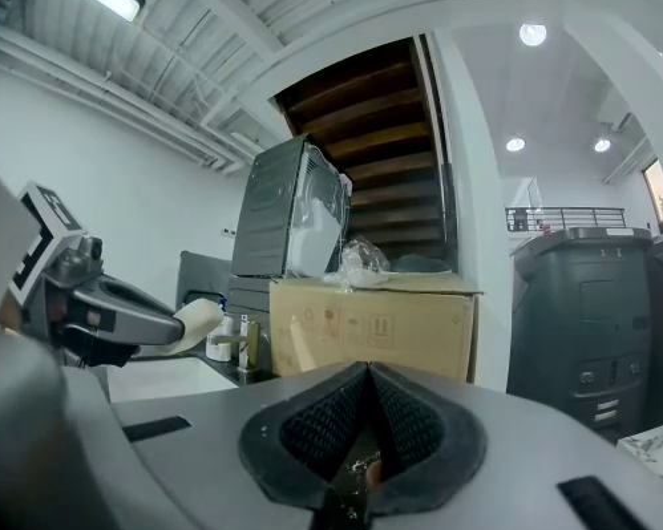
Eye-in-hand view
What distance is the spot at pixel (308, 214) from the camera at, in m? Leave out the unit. 1.118
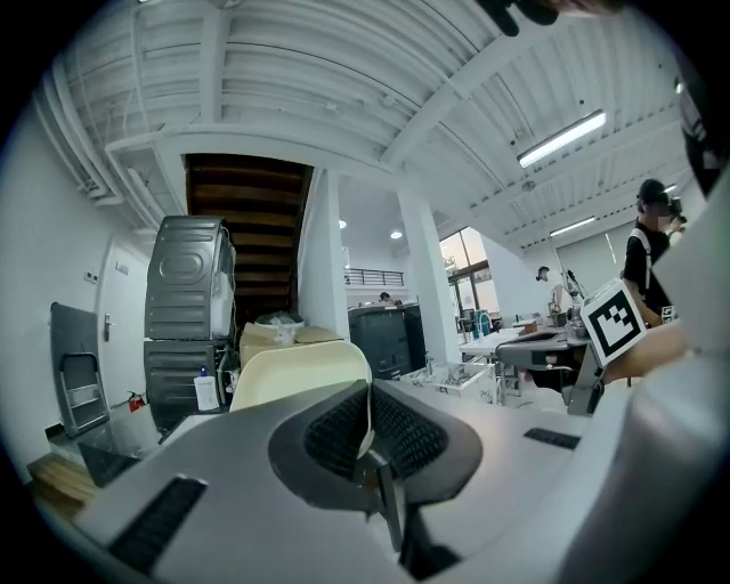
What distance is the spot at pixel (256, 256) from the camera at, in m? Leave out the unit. 2.025
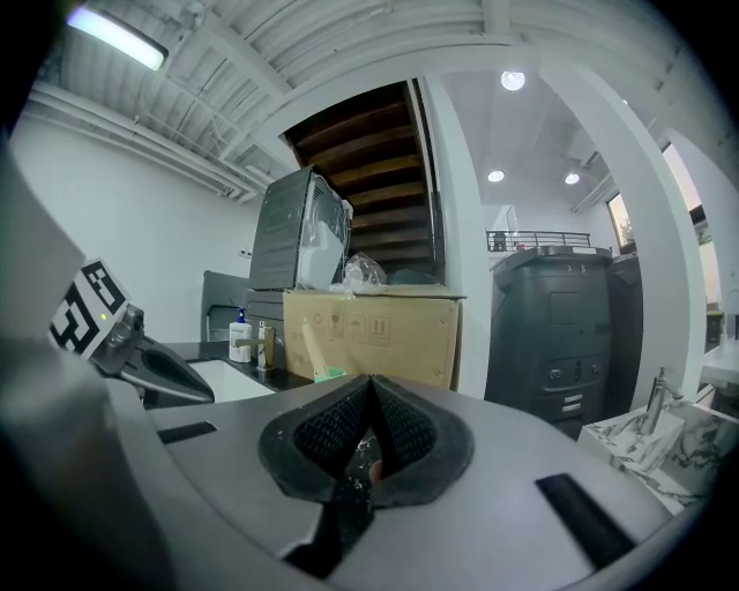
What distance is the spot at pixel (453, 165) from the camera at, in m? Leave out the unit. 0.583
